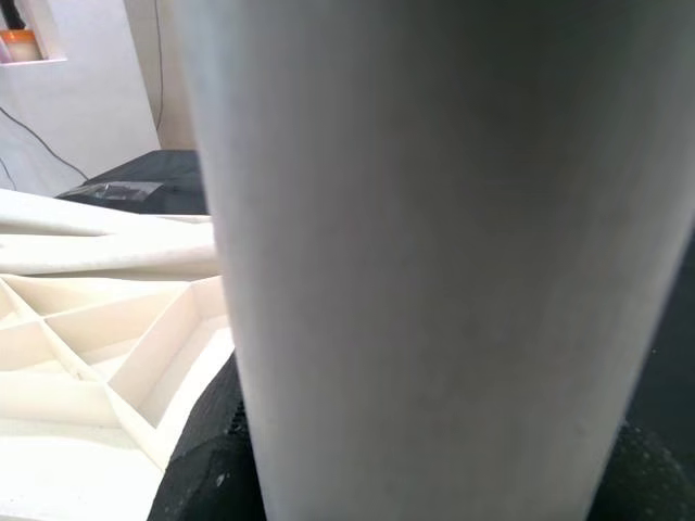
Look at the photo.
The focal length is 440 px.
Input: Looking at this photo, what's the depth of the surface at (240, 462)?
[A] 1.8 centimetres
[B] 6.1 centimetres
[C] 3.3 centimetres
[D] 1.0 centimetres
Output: B
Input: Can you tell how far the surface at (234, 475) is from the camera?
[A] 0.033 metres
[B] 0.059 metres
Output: B
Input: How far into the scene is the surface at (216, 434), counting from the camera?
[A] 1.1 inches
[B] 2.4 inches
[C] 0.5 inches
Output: B
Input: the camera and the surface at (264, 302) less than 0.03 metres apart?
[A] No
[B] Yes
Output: A
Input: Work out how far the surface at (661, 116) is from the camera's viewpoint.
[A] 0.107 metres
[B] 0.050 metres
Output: B
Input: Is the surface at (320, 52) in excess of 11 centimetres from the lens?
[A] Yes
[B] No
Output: B
